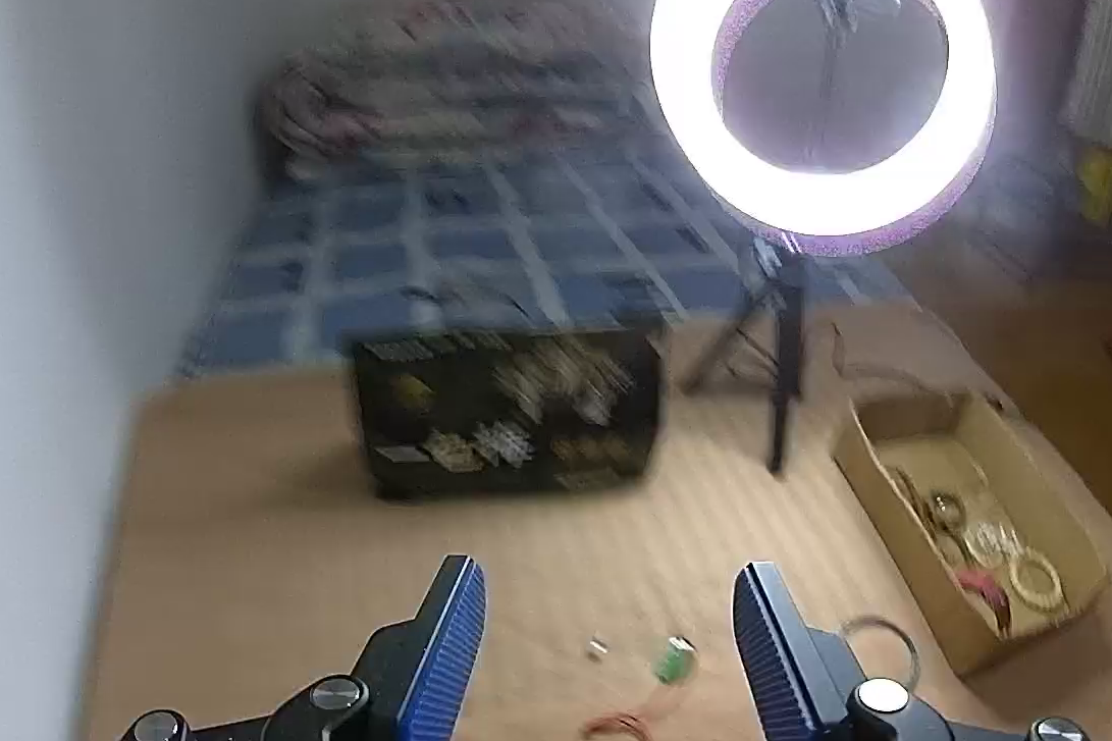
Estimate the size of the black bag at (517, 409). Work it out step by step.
True size ≈ 23.1 cm
Edges: (359, 417), (661, 403)
Apparent size = sqrt((661 - 359)^2 + (417 - 403)^2) = 302 px
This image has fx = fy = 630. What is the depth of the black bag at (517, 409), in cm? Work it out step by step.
Depth = focal length * true size / apparent size = 630 * 23.1 / 302 = 48.2 cm
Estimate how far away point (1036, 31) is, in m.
1.595
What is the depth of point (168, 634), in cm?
36.2
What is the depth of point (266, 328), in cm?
68.2
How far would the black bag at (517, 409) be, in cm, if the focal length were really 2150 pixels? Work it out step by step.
Depth = focal length * true size / apparent size = 2150 * 23.1 / 302 = 164.5 cm
